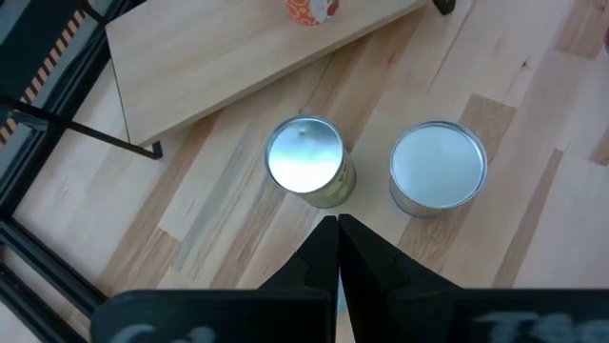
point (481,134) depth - 31.8 cm.
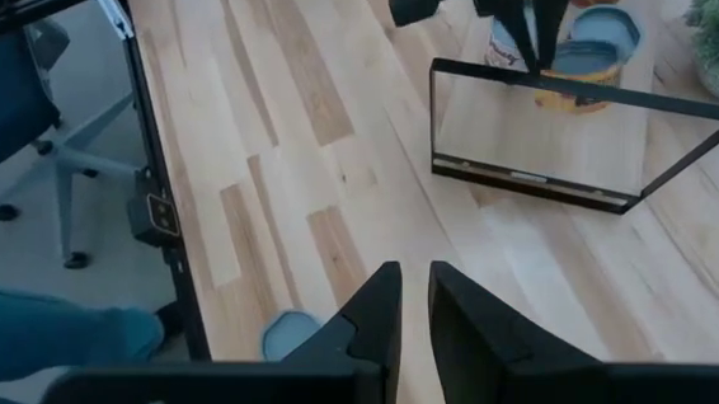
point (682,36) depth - 47.3 cm.
